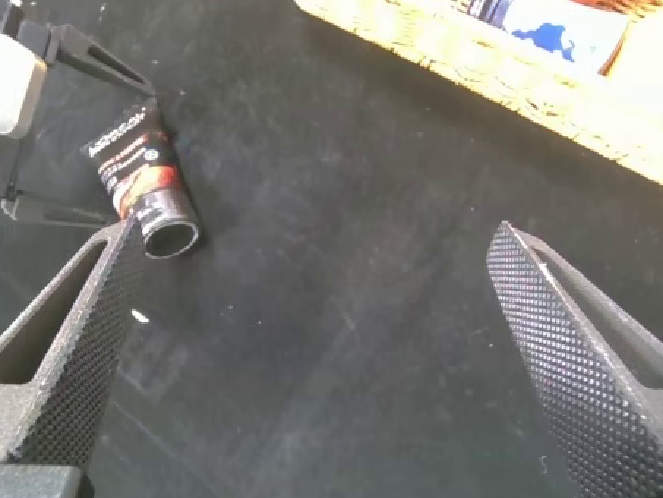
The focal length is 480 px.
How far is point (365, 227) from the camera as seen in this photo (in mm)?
342

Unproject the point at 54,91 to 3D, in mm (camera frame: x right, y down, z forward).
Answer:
(-239, -136, 389)

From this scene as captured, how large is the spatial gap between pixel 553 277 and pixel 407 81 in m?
0.275

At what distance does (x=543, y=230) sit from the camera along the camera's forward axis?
0.329 metres

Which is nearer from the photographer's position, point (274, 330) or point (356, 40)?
point (274, 330)

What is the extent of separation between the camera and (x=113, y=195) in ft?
1.084

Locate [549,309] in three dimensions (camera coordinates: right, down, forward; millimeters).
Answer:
(47, 13, 109)

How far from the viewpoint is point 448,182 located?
1.120ft

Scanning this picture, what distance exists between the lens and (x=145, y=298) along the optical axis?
13.85 inches

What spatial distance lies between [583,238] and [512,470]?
0.155m

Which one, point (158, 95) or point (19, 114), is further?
point (158, 95)

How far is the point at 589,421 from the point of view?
3.69 inches

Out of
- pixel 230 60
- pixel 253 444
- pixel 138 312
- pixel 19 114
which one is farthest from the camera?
pixel 230 60

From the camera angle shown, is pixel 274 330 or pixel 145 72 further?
pixel 145 72

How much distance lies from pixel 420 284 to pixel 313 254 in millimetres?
77

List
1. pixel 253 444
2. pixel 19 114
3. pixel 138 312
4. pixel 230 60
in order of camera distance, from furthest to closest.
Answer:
pixel 230 60 > pixel 138 312 > pixel 253 444 > pixel 19 114

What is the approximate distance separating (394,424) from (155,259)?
0.211 metres

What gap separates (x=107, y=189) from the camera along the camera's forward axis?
33.6cm

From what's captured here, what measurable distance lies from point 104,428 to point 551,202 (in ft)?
1.169

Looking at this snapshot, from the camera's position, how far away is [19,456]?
0.066 metres

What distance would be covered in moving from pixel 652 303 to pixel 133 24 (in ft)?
1.431

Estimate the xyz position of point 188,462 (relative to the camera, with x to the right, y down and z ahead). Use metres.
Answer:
(-0.103, 0.153, 0.328)

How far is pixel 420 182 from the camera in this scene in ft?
1.126
